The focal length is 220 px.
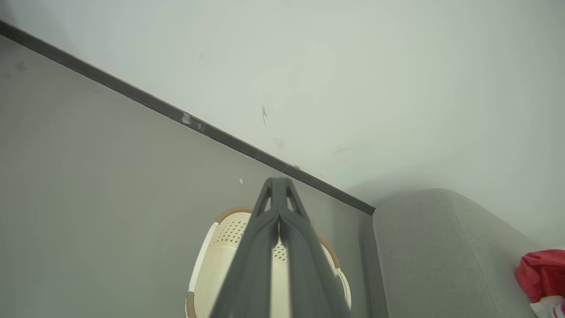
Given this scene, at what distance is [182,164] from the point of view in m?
0.638

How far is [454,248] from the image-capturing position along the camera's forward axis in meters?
0.492

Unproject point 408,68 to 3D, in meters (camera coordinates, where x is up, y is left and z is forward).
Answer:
(0.244, -0.304, 0.508)

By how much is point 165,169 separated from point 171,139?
119 millimetres

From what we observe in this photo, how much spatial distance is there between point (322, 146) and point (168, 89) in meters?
0.520

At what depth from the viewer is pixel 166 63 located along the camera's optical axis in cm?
58.3

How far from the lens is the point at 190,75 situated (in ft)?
1.975

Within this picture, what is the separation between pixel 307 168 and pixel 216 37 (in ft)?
1.688

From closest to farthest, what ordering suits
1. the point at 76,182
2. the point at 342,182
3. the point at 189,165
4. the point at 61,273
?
1. the point at 61,273
2. the point at 76,182
3. the point at 189,165
4. the point at 342,182

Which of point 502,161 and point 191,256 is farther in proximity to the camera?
point 502,161

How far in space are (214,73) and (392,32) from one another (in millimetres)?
448

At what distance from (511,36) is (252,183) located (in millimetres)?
747

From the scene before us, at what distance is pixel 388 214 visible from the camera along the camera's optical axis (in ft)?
2.294

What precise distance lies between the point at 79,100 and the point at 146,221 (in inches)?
16.35

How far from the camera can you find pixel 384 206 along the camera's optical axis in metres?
0.744

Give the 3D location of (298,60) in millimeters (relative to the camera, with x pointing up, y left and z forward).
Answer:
(272, -38, 533)

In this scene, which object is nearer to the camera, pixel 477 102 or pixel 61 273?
pixel 61 273

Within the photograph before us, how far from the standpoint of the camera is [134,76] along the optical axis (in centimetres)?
62.4

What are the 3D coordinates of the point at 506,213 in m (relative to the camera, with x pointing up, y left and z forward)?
(-0.181, -0.923, 0.837)

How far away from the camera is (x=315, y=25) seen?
47.0 cm

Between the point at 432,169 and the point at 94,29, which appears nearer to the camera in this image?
the point at 94,29

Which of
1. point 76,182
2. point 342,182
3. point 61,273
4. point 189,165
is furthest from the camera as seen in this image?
point 342,182

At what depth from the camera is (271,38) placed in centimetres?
50.2
